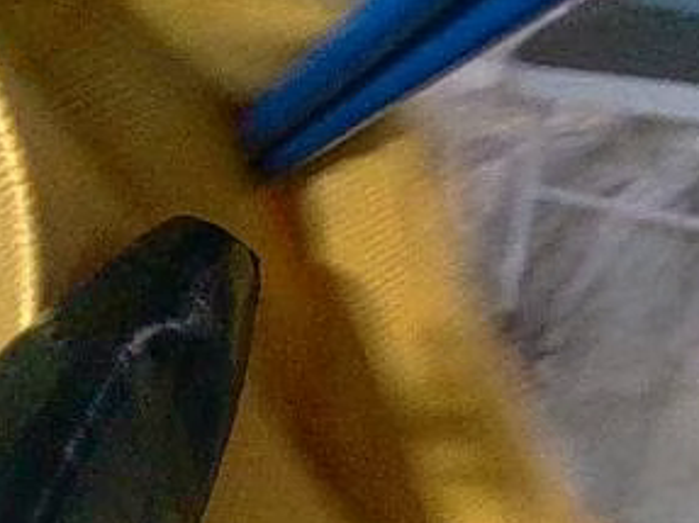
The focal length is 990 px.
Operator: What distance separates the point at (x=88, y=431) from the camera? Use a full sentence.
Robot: The point at (x=88, y=431) appears at a camera distance of 2.7 inches.
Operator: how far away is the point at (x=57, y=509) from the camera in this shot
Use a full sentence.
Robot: The camera sees the point at (x=57, y=509) at a depth of 2.5 inches.
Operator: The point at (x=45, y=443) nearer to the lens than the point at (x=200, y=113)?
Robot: Yes
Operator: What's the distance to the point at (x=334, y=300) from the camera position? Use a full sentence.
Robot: The depth of the point at (x=334, y=300) is 4.9 inches.
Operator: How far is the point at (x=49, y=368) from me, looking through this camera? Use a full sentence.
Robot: Measured from the camera, the point at (x=49, y=368) is 2.9 inches away.
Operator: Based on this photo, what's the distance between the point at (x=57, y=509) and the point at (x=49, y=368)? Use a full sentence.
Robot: A string stretched from the point at (x=57, y=509) to the point at (x=49, y=368) would measure 0.5 inches.
